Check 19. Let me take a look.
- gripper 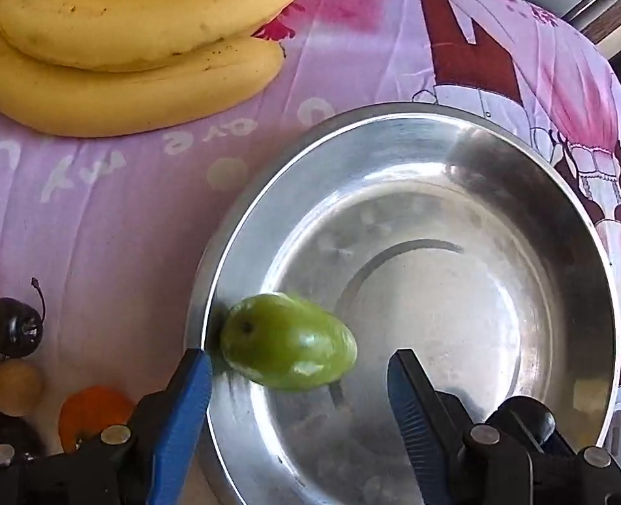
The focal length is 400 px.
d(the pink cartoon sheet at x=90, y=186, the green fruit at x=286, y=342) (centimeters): 11.2
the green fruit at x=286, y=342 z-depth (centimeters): 13.2
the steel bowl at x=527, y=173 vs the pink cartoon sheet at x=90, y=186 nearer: pink cartoon sheet
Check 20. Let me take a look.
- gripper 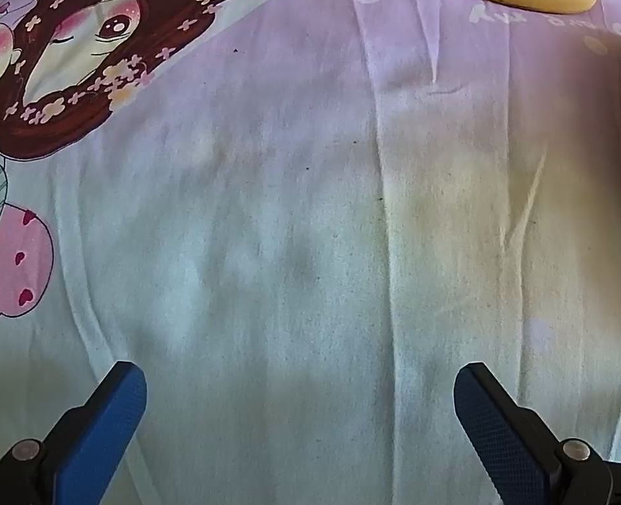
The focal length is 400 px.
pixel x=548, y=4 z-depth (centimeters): 18.6
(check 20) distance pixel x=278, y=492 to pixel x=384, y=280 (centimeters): 8.5
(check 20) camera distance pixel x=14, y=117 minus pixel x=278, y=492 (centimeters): 5.6
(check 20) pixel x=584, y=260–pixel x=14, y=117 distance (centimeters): 30.3
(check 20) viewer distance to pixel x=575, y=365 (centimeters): 12.9
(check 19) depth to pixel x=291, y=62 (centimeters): 20.3
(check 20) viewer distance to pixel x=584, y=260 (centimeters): 14.3
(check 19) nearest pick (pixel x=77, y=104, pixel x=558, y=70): pixel x=77, y=104
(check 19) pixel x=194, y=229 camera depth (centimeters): 16.5
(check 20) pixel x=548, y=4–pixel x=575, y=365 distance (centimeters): 21.6
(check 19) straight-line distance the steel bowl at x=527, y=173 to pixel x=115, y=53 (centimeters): 20.6
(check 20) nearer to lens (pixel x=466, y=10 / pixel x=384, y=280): pixel x=384, y=280
